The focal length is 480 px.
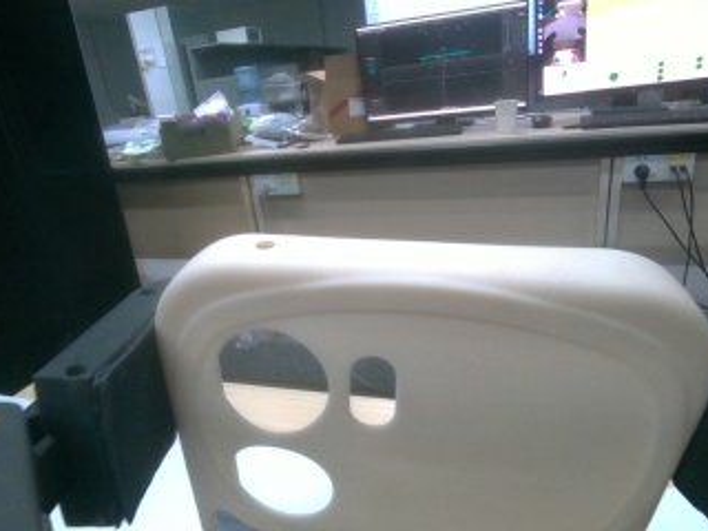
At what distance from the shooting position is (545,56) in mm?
1698

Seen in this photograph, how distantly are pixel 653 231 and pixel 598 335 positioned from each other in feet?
5.337

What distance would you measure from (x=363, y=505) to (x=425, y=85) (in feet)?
6.307

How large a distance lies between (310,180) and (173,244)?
702 mm

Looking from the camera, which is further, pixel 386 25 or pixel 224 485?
pixel 386 25

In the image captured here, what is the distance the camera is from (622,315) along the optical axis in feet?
0.212

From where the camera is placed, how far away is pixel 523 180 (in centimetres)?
151.8

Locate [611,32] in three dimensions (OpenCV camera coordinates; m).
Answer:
(0.874, -0.792, 1.623)

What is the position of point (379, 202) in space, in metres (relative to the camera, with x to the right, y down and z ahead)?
(0.089, -0.220, 1.682)

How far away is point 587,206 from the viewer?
1489 mm

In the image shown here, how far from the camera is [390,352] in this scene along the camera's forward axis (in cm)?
7.1

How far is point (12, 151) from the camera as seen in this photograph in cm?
129.0

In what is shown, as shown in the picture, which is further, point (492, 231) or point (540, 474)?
point (492, 231)

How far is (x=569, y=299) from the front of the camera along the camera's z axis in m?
0.065

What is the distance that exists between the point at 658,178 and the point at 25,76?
1.761 meters

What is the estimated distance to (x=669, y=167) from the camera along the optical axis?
4.372 feet

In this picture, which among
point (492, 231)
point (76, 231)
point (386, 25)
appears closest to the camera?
point (76, 231)

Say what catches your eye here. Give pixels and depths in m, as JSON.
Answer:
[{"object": "cream phone case", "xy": [436, 377], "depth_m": 0.072}]
